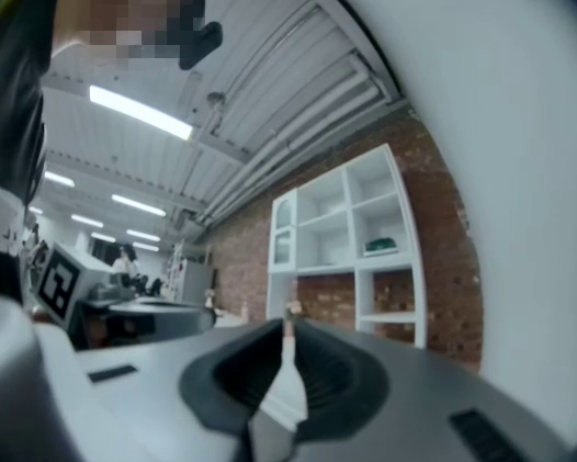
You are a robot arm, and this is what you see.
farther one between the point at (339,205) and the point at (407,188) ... point at (339,205)
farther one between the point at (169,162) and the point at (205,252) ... point at (205,252)
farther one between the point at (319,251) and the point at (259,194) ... point at (259,194)
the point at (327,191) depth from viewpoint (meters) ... 1.28
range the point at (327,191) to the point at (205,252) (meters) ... 3.38
